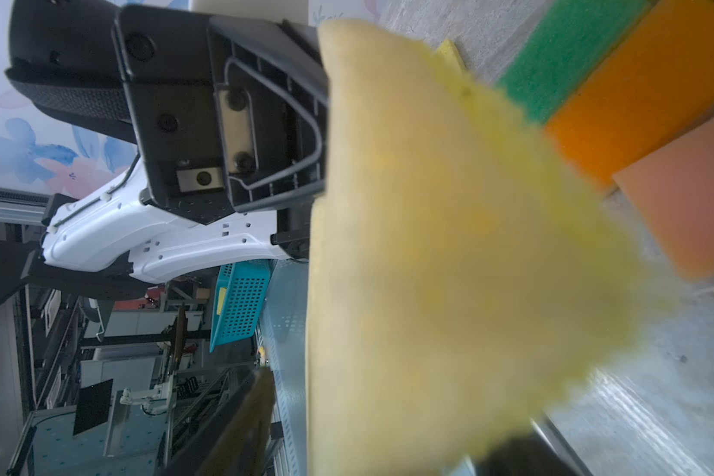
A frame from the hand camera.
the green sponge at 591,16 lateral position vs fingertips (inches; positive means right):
+7.0
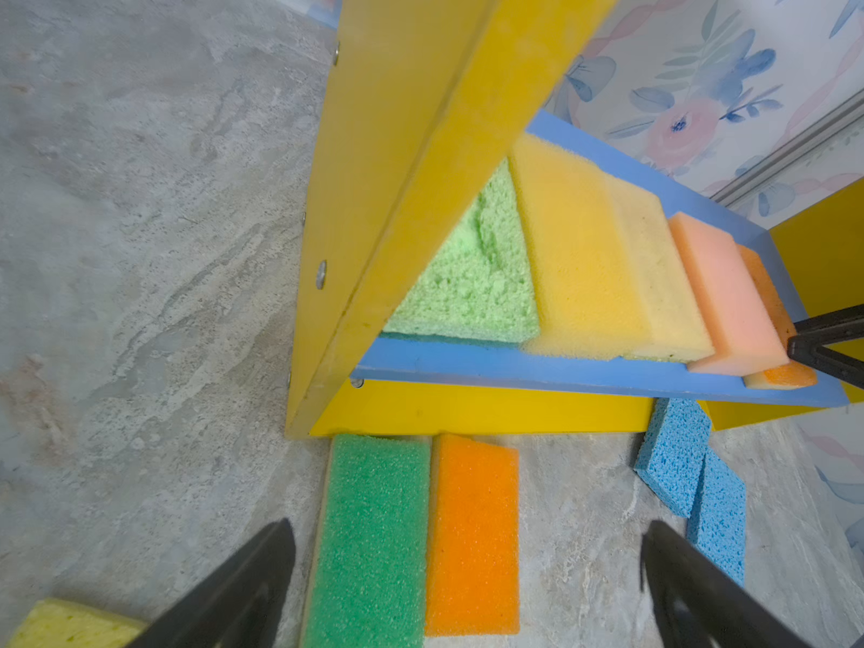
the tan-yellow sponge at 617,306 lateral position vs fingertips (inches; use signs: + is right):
+3.0
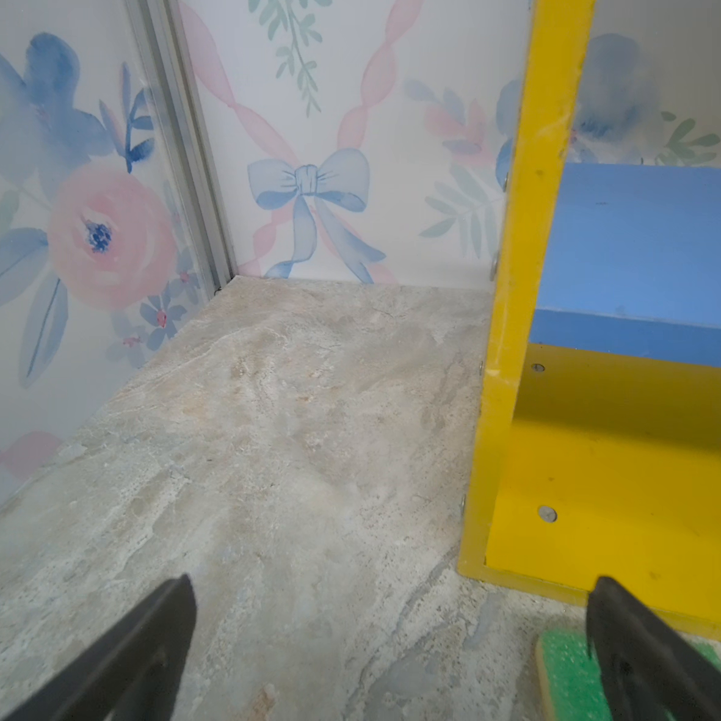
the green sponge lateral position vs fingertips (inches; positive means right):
+2.8
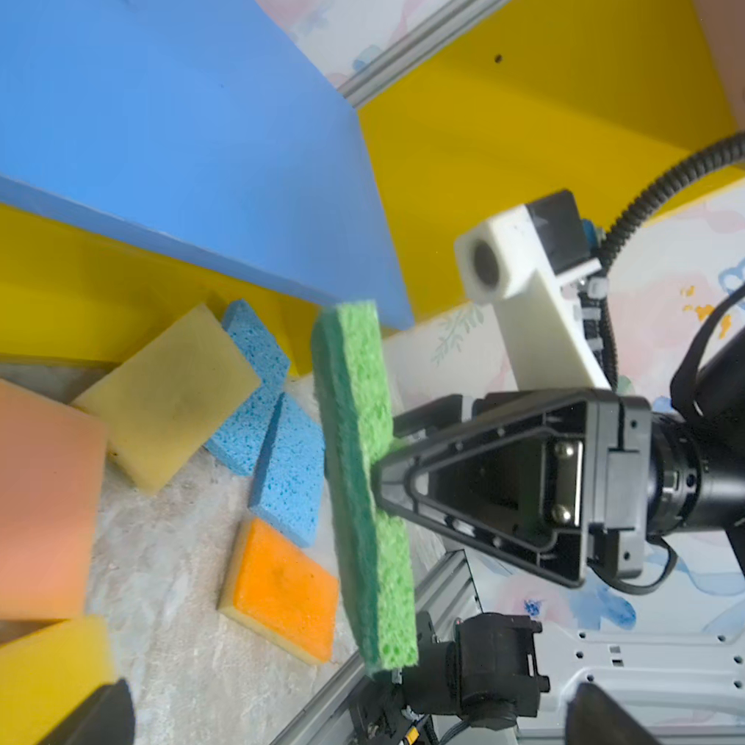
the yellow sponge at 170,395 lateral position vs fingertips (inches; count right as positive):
-4.5
